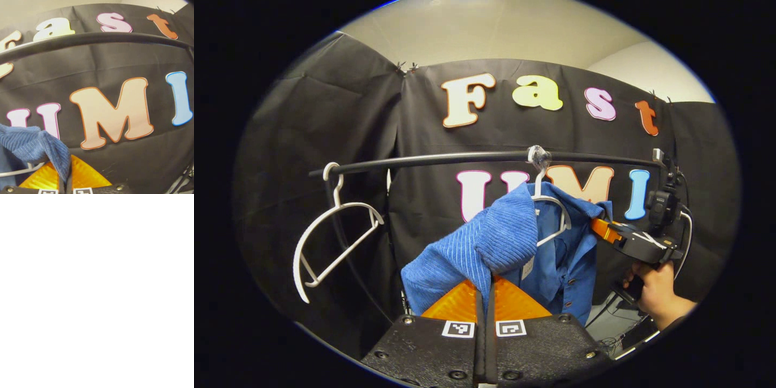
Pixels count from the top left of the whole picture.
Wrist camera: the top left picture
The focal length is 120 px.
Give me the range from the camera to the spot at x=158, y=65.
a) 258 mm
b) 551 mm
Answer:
b
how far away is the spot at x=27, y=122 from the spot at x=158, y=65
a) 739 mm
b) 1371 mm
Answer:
a
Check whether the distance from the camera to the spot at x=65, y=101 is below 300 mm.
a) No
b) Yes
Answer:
a
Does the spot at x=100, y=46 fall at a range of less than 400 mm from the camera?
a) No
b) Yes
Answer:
a
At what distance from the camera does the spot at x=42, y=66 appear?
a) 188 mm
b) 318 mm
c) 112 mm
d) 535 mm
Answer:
d
